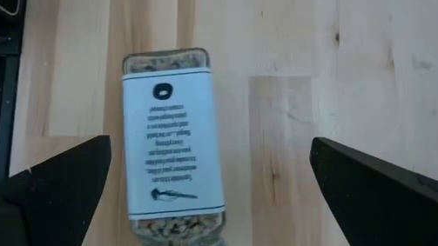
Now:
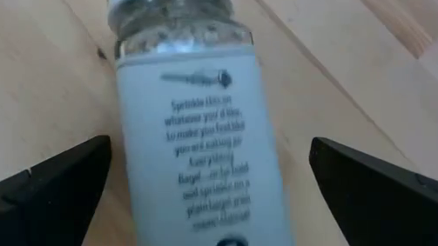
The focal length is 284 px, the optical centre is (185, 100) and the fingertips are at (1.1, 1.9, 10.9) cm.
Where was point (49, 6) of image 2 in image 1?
out of view
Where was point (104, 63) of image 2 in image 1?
[335, 44]
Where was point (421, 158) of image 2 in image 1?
out of view
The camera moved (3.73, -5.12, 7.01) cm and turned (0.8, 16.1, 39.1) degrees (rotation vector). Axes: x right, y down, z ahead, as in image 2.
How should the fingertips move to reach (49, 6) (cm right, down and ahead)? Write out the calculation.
Same point in image 1: out of view, so can't triangulate
Depth ≈ 12.3 cm
Right of the camera = (x − centre x) × depth / focal length = (49 − 185) × 12.3 / 284 = -5.9 cm
Down from the camera = (y − centre y) × depth / focal length = (6 − 100) × 12.3 / 284 = -4.1 cm
From the fingertips = (right, down, depth) − fingertips = (-5.9, -4.1, 12.3) − (1.1, 1.9, 10.9) = (-7.0, -6.0, 1.4) cm
Between the fingers? no
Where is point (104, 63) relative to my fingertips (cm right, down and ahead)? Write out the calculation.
Same point in image 1: (335, 44)
Lens distortion: small
Corrected for the turn = (335, 44) rotated by (-0.8, -16.1, -39.1) degrees = (189, 1)
Shift in x = 189 − 104 = 85 px
Pixels from centre = 189 − 185 = 4 px
Depth = (focal length × move right − pixels from centre × move ahead) / shift = (284 × 3.73 − 4 × 7.01) / 85 = (1059.32 − 28.04) / 85 = 1031.28 / 85 = 12.1 cm
Right of the camera = (x − centre x) × depth / focal length = (104 − 185) × 12.1 / 284 = -3.5 cm
Down from the camera = (y − centre y) × depth / focal length = (63 − 100) × 12.1 / 284 = -1.6 cm
From the fingertips = (right, down, depth) − fingertips = (-3.5, -1.6, 12.1) − (1.1, 1.9, 10.9) = (-4.6, -3.5, 1.2) cm
Between the fingers? no
